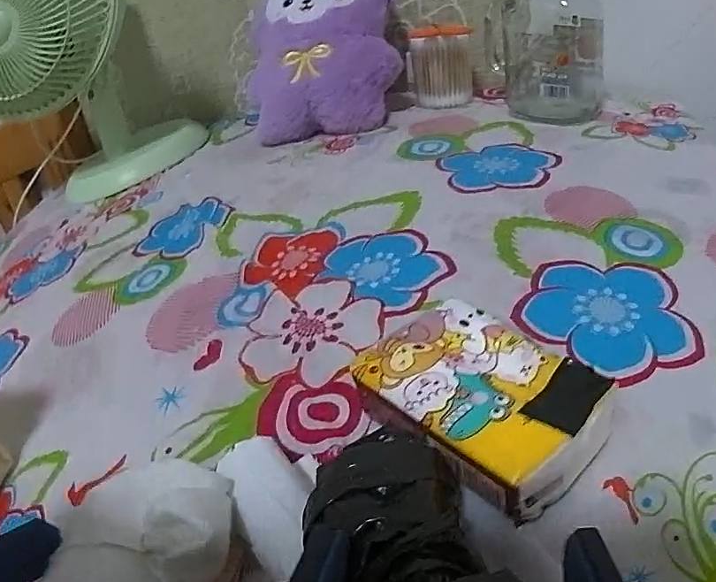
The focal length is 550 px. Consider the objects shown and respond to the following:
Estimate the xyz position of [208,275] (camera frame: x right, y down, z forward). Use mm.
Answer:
(-87, -11, 309)

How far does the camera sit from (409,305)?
9.60 inches

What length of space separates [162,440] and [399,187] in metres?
0.223

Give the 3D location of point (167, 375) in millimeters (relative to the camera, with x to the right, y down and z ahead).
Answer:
(-89, 35, 241)

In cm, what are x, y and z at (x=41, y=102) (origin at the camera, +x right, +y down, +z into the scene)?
(-30.8, -19.5, 44.0)

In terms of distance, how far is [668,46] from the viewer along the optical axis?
0.478 meters

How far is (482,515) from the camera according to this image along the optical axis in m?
0.149

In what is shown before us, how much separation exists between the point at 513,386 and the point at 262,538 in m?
0.086

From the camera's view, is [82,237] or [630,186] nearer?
[630,186]

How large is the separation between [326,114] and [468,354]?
0.349 m

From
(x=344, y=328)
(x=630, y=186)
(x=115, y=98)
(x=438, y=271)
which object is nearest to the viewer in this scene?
(x=344, y=328)

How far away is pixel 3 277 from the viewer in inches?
16.82

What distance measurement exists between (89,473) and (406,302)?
0.158 meters

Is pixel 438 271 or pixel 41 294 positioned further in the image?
pixel 41 294

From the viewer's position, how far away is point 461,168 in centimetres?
36.6

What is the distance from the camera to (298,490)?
5.89 inches

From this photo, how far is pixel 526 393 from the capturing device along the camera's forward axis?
6.05 inches

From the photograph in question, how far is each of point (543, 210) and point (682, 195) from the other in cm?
9.5

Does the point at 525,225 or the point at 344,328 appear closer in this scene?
the point at 344,328

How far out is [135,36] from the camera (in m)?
0.603

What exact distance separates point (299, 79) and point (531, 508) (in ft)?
1.379

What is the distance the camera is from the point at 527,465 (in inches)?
5.22

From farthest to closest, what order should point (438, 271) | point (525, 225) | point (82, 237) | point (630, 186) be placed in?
point (82, 237), point (630, 186), point (525, 225), point (438, 271)
